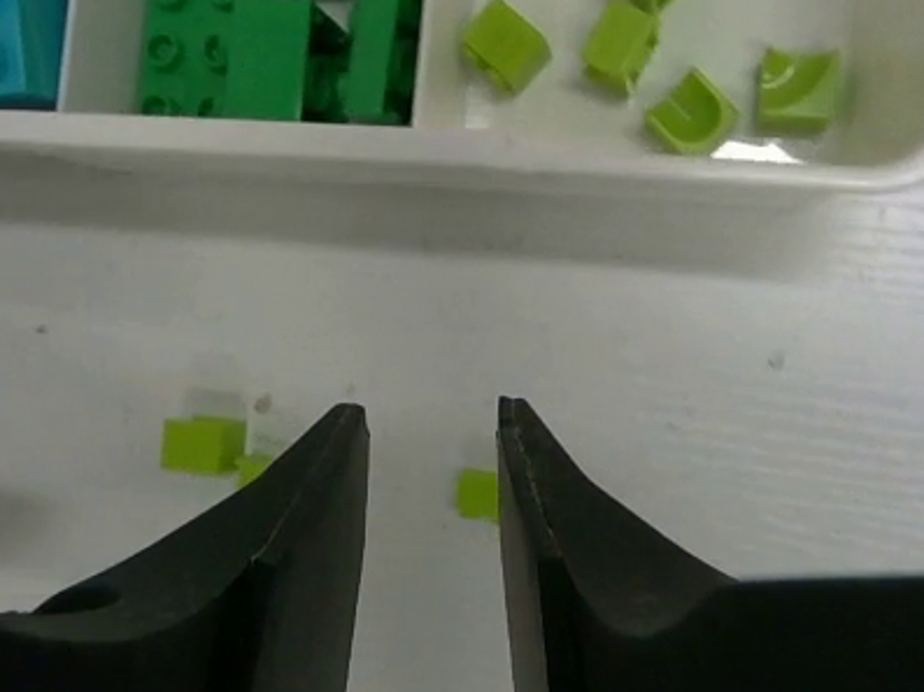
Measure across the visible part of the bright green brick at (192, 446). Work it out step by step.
Actual size ≈ 2.1 cm
Edges: (161, 446), (243, 446)
Size in the image = 243 - 161 = 82 px
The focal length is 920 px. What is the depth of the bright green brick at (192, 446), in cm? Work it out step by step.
Depth = focal length * actual size / size in the image = 920 * 2.1 / 82 = 23.6 cm
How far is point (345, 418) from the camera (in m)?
0.14
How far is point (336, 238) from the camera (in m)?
0.24
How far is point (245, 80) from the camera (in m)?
0.21
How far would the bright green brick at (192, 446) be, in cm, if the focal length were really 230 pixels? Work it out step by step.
Depth = focal length * actual size / size in the image = 230 * 2.1 / 82 = 5.9 cm
